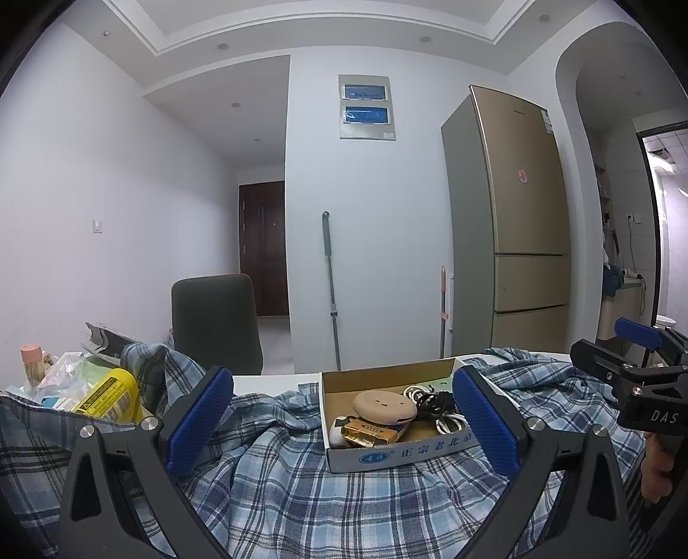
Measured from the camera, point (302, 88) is 4 feet away.
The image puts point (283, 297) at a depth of 13 feet.
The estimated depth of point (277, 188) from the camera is 13 feet.
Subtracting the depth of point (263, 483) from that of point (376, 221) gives 4 feet.
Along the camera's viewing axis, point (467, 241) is 4 feet out.
